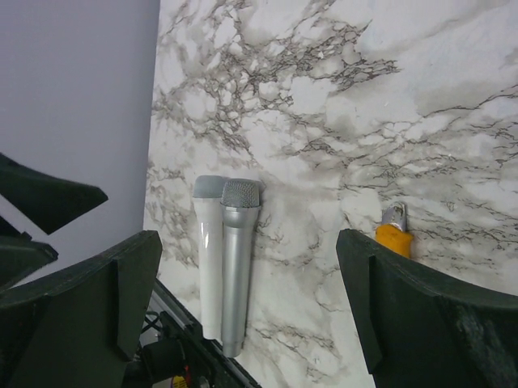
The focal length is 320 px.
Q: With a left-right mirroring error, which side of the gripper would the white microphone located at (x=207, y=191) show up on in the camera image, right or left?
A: Right
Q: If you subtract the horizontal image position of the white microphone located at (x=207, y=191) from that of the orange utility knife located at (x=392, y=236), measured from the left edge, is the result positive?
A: Yes
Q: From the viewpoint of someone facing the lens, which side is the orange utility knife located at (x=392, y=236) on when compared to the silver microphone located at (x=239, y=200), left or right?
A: Left
